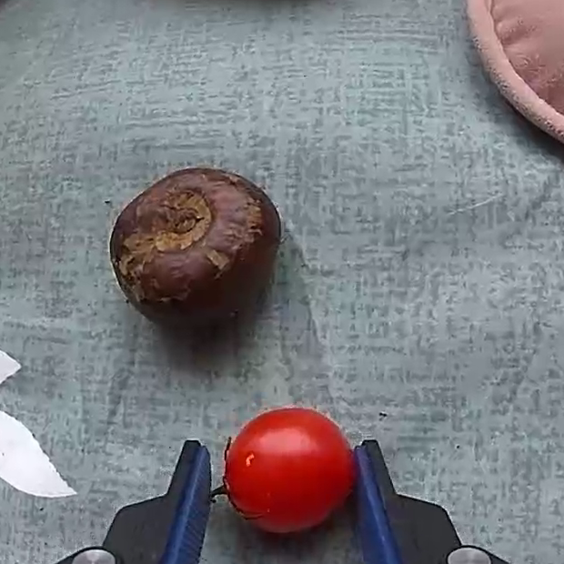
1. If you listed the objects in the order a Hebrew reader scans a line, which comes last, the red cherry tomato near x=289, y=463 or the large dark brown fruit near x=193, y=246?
the large dark brown fruit
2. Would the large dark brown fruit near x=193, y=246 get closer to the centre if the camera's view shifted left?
yes
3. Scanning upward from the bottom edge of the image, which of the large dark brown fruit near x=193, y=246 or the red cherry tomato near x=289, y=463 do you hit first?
the red cherry tomato
